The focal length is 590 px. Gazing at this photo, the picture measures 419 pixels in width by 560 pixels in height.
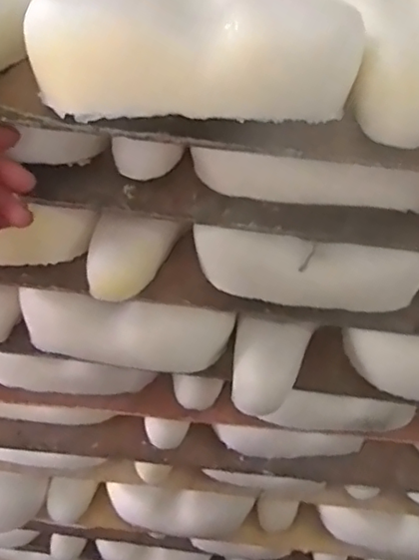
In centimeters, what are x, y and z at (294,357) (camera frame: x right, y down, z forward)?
(7.4, 6.7, 50.8)

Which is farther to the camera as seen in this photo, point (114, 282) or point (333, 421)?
point (333, 421)

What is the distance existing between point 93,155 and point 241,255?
0.136m

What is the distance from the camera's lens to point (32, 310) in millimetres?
515

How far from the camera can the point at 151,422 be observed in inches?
25.39

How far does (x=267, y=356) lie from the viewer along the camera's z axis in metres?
0.500

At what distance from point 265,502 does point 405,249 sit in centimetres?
44.6

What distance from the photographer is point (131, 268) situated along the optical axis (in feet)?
1.561

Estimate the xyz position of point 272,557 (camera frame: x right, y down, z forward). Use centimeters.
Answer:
(9.5, 41.3, 88.2)

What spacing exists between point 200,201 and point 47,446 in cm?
36.2

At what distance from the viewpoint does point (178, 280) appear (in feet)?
1.642

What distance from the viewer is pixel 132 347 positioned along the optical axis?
0.486 meters

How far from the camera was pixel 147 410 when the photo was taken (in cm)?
60.9

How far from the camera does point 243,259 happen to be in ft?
1.441

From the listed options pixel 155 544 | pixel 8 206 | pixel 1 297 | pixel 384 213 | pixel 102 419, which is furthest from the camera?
pixel 155 544

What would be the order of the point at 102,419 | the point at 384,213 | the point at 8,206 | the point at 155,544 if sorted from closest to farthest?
the point at 8,206
the point at 384,213
the point at 102,419
the point at 155,544

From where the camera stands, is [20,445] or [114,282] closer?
[114,282]

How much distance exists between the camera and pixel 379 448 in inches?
25.63

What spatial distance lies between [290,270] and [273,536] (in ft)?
1.558

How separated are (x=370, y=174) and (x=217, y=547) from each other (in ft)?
2.208

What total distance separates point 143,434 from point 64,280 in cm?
24.5

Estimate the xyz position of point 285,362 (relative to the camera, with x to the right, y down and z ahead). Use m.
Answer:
(0.065, 0.070, 0.502)
